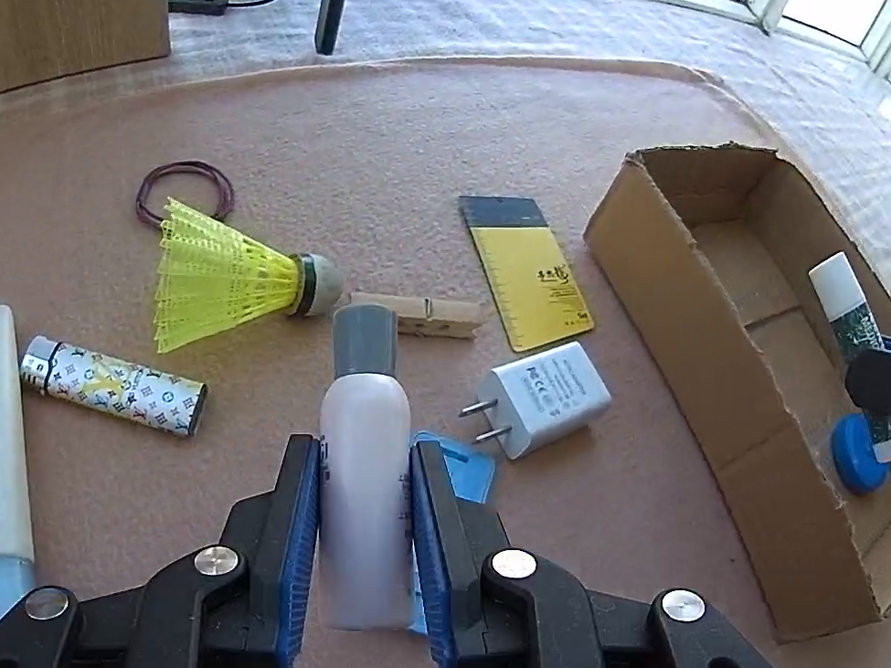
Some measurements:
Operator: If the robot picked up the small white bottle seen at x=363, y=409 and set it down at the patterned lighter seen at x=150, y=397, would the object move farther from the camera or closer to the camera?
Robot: farther
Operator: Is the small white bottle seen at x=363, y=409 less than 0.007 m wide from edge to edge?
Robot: no
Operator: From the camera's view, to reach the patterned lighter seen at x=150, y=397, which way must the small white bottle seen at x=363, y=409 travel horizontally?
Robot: left
